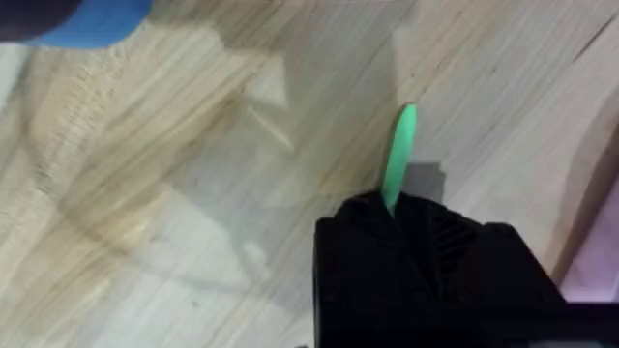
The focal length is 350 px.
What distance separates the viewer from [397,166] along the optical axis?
0.663 ft

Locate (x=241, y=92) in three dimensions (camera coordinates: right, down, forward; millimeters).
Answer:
(-34, -45, 184)

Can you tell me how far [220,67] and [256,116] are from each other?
1.21 inches

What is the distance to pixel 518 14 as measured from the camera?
7.29 inches

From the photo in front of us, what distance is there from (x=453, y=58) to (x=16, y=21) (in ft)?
0.609

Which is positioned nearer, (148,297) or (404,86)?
(404,86)

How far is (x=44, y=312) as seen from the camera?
211 millimetres

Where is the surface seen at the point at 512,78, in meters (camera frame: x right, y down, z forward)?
(0.114, -0.055, 0.195)

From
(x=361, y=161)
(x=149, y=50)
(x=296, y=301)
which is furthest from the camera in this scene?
(x=296, y=301)

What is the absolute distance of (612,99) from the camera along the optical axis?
0.204 metres

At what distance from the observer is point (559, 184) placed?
0.218m

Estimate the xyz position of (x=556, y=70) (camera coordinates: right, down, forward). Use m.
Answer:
(0.139, -0.060, 0.196)

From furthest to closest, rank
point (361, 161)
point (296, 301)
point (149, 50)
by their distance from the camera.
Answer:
point (296, 301), point (361, 161), point (149, 50)

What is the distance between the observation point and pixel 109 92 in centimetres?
17.9

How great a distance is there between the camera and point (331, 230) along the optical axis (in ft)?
0.531

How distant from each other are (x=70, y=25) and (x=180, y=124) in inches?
2.73

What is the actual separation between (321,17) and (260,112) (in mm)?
57

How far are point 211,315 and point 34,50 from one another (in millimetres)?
173

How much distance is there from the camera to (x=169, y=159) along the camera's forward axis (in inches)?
7.53

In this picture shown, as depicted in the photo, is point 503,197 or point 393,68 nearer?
point 393,68

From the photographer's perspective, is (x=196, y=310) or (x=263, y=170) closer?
(x=263, y=170)

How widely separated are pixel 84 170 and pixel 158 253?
2.39 inches

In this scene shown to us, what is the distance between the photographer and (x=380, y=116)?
0.195 meters
